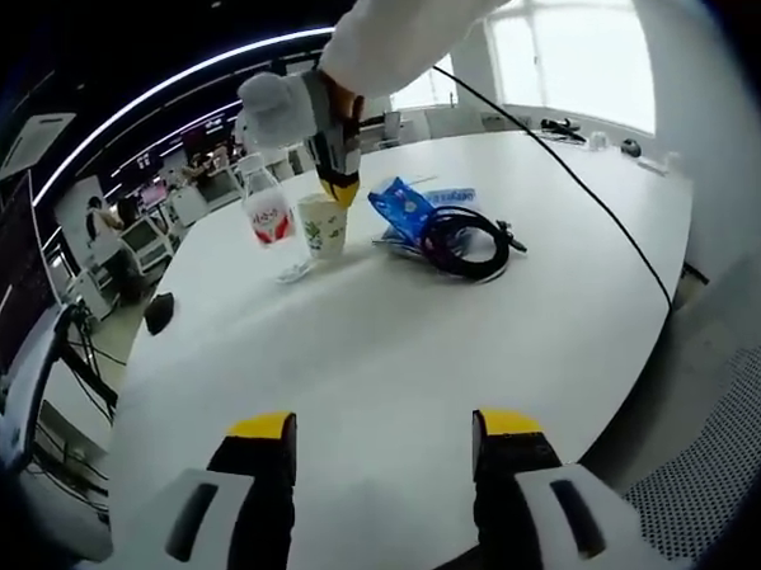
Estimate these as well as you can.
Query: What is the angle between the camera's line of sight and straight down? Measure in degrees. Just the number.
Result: 53
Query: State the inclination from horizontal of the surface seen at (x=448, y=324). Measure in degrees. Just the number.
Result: 0
